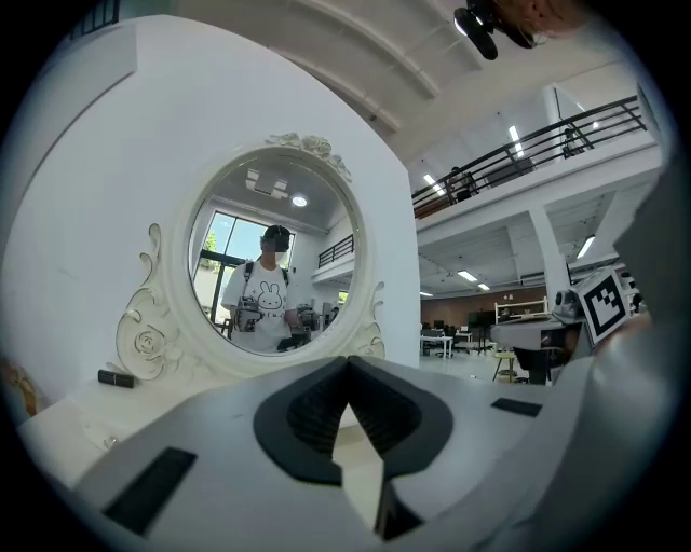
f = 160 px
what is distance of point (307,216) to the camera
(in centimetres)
45.6 cm
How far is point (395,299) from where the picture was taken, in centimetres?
59.3 cm
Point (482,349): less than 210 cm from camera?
no
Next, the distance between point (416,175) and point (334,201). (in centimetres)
460.1 cm
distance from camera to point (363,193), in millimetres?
545 mm
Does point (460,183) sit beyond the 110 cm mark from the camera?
yes
